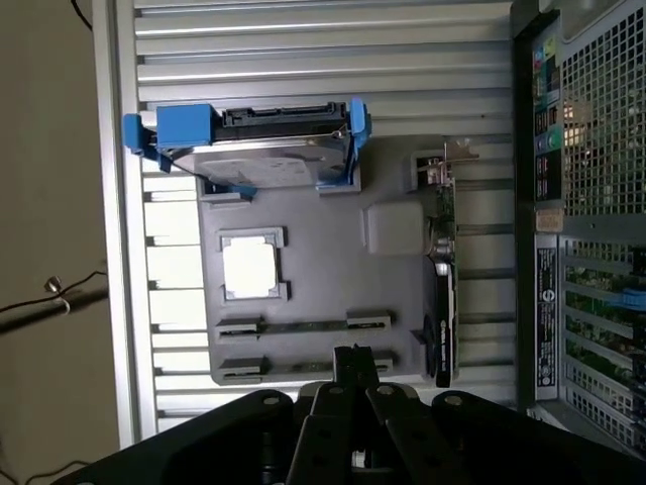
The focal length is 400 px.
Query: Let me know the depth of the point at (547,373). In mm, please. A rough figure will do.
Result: 335
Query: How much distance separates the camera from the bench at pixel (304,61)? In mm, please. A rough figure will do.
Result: 345
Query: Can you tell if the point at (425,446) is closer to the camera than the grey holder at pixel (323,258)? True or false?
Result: True
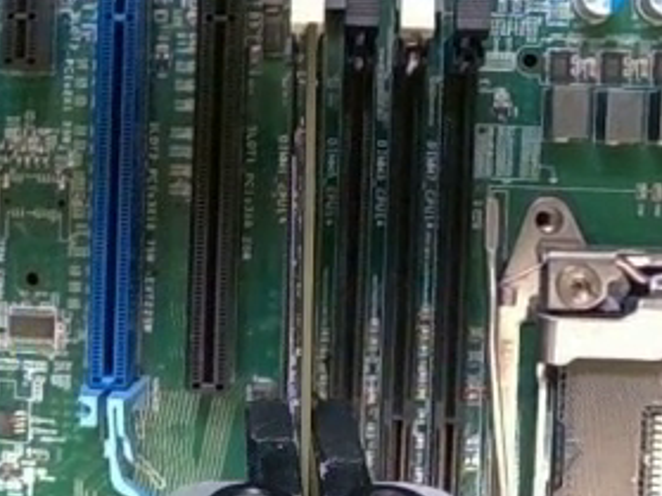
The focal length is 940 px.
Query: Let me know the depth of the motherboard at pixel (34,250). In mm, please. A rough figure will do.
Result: 195
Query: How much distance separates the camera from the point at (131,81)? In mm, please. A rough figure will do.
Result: 183
